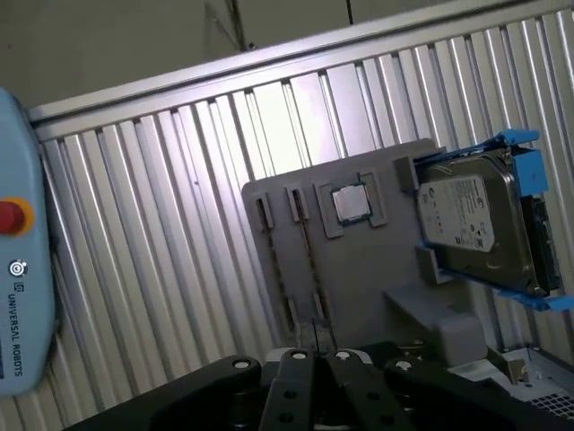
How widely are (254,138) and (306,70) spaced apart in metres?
0.088

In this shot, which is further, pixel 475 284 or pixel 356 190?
pixel 475 284

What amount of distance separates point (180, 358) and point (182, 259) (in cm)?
10.6

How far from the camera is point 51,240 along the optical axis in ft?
1.189

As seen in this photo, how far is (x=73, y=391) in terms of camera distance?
373 mm

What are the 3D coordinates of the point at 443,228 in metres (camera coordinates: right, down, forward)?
(0.141, 0.008, 0.319)

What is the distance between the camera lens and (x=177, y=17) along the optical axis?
108.8 cm

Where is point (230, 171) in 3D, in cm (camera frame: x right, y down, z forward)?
(-6.0, -5.0, 36.7)

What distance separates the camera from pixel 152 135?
36.2 cm

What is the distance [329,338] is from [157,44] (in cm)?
107.5

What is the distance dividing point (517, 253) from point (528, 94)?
0.774 feet

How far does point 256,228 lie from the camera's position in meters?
0.360

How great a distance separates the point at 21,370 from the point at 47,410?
0.069 meters

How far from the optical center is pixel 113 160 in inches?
14.24

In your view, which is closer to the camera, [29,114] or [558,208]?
[29,114]

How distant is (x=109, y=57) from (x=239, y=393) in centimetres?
124.7

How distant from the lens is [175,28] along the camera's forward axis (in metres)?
1.089

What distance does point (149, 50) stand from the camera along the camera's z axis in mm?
1083

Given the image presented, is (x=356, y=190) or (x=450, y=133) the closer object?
(x=356, y=190)

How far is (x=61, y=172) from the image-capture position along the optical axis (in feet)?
1.181

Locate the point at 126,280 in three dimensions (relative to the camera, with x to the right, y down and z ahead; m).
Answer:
(-0.168, 0.064, 0.369)
